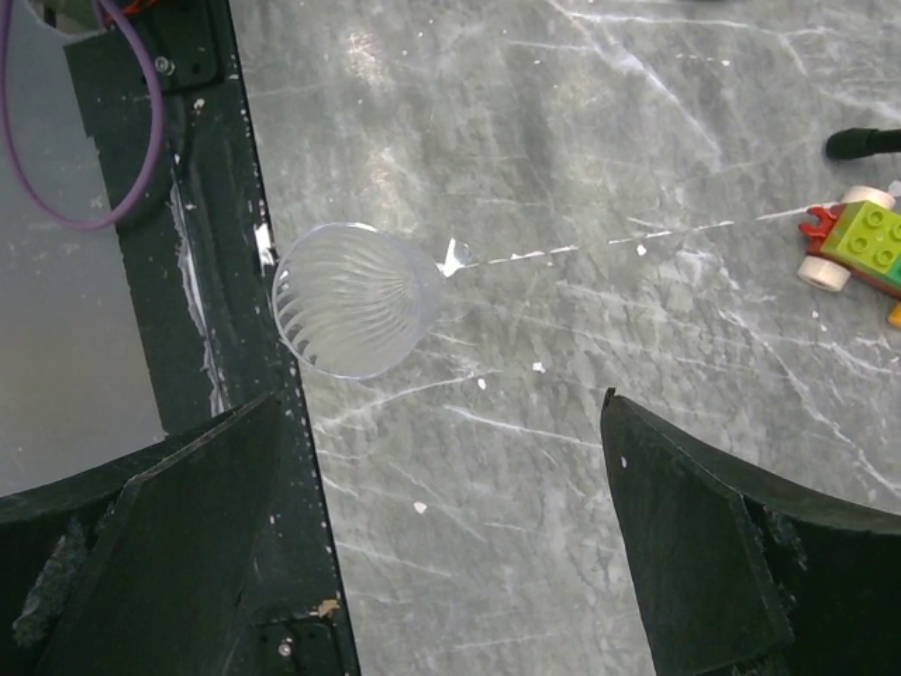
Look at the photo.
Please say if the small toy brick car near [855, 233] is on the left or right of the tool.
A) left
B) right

B)

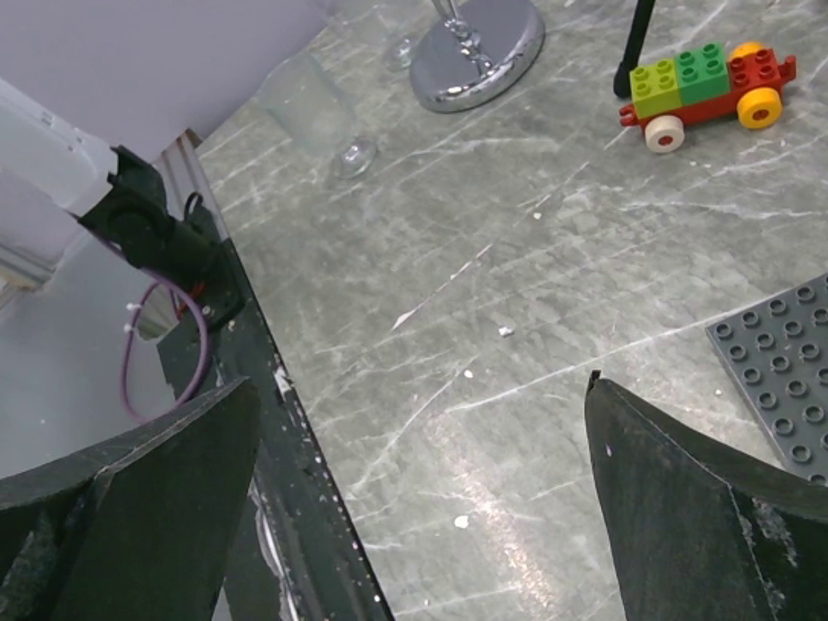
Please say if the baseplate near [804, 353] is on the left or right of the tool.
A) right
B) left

A)

